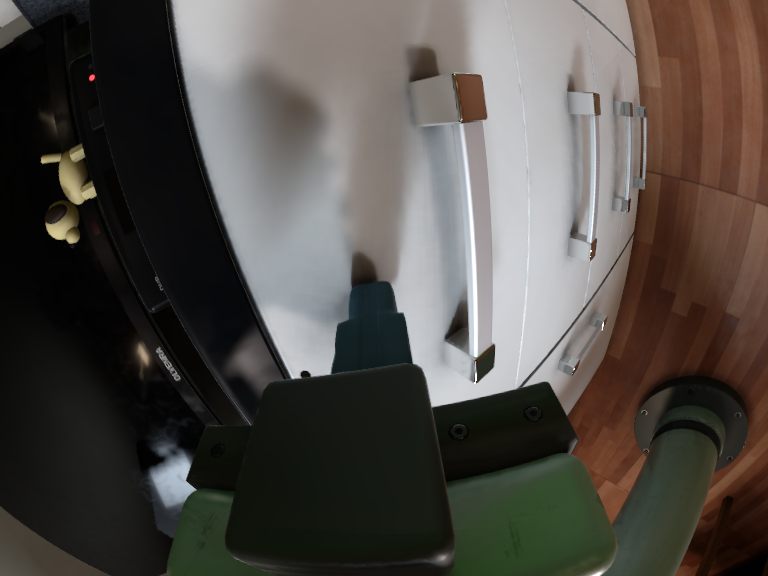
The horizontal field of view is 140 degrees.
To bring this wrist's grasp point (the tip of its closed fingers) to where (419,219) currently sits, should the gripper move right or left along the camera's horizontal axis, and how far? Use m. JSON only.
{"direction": "right", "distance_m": 0.023}

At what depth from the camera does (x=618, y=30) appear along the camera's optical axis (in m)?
0.321

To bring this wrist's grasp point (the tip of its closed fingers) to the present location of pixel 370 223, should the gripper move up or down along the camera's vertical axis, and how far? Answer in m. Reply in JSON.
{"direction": "up", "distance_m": 0.040}

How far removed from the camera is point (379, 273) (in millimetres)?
160

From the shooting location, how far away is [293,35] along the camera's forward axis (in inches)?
3.68

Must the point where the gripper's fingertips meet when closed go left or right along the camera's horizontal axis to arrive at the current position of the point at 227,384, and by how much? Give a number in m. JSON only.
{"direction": "left", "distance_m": 0.065}

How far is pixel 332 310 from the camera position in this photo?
149 millimetres

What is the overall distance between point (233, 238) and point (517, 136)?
20.2 cm

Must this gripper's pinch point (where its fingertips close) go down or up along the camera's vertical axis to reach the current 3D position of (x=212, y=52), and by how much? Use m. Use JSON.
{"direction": "up", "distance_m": 0.095}

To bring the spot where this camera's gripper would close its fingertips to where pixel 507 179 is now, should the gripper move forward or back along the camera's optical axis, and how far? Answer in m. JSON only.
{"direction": "forward", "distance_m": 0.046}

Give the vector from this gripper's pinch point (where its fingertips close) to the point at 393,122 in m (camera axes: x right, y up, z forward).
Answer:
(0.009, 0.088, -0.022)

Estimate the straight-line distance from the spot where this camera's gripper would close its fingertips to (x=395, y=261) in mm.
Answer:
26

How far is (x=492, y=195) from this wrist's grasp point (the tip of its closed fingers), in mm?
114

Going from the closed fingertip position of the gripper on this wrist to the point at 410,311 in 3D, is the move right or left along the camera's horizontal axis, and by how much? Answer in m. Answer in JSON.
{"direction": "right", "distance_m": 0.020}

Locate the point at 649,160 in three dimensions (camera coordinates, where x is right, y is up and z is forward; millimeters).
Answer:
(692, 332, 560)

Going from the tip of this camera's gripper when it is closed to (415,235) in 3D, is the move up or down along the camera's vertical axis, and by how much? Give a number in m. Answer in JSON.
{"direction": "up", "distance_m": 0.038}

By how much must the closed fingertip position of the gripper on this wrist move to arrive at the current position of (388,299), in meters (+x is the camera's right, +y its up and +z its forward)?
(0.006, 0.004, -0.023)

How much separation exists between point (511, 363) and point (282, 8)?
34.2 centimetres

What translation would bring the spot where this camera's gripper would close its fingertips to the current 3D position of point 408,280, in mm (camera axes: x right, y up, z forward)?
(18, 13, 16)

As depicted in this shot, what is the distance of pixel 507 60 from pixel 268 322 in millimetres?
227
